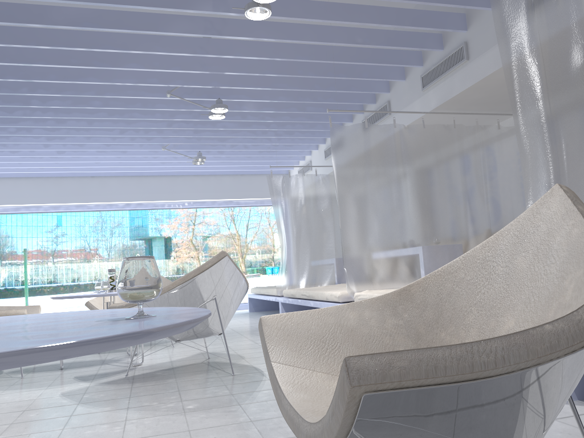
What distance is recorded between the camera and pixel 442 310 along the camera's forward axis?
54.4 inches

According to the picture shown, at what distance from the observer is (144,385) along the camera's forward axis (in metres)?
2.94

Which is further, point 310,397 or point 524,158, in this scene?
point 524,158

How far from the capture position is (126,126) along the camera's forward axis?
238 inches

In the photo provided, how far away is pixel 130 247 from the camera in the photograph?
33.8 feet

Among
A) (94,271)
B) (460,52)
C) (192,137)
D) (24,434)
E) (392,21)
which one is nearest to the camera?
(24,434)

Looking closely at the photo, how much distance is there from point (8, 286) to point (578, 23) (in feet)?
33.3

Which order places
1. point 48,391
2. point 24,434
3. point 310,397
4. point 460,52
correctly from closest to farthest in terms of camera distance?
1. point 310,397
2. point 24,434
3. point 48,391
4. point 460,52

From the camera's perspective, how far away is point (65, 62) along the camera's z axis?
427 centimetres

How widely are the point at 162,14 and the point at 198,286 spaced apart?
6.98 ft

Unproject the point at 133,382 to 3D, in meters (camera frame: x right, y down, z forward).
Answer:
(-0.96, 0.99, 3.05)

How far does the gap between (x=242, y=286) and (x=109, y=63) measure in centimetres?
239

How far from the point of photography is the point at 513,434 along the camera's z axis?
0.83m

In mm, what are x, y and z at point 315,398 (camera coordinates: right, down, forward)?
(53, 408, 1151)

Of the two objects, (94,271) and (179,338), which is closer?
(179,338)

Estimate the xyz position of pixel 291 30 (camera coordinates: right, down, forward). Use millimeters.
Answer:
(-7, -1525, 4092)

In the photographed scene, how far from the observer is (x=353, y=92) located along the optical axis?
5743 mm

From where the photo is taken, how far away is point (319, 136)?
7.08 m

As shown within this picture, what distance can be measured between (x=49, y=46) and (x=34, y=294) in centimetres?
713

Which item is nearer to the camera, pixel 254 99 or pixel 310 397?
pixel 310 397

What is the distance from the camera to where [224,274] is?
3183 millimetres

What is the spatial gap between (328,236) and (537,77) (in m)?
4.49

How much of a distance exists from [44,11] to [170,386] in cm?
275
